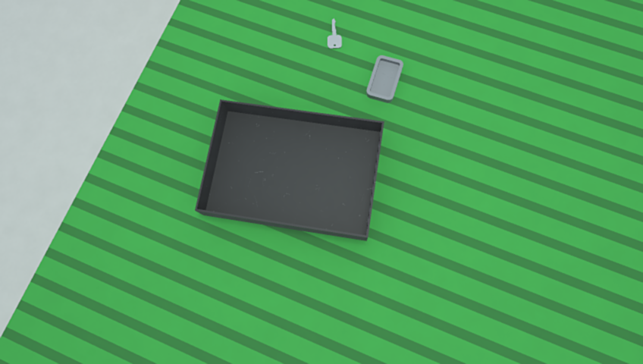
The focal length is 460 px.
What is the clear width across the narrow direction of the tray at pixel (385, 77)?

3.6 centimeters

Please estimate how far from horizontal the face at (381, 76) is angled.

0°

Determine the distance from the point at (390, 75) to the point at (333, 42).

12.0 centimeters

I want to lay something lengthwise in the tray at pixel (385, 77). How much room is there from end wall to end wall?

6.6 centimeters

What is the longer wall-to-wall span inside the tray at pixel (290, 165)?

26.6 centimeters

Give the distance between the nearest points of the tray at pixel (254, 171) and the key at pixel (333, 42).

14.0 centimeters

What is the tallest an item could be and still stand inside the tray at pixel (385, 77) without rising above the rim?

0.8 centimeters

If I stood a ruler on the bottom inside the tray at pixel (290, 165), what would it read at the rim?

4.3 centimeters

